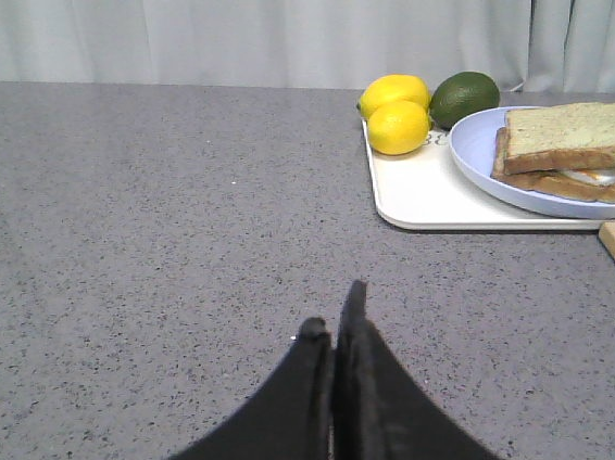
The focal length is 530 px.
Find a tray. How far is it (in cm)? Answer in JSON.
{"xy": [422, 190], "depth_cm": 53.1}
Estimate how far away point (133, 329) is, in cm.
36.6
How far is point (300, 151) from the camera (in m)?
0.601
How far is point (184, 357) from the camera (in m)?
0.347
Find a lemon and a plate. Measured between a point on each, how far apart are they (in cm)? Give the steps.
Lemon: at (400, 125), depth ≈ 56.0 cm
Plate: at (472, 136), depth ≈ 60.7 cm
Difference across the image ≈ 8.7 cm
Depth difference = 60.7 − 56.0 = 4.7 cm
Distance = √(difference across the image² + depth difference²) = √(8.7² + 4.7²) = 9.9 cm
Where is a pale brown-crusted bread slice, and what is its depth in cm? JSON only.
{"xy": [595, 135], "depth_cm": 50.0}
